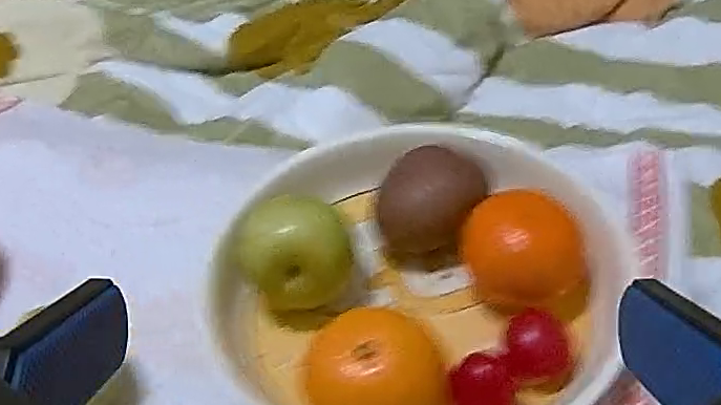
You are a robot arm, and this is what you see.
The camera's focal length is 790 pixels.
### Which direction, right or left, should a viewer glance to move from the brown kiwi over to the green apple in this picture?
left

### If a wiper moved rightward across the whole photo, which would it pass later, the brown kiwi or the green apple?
the brown kiwi

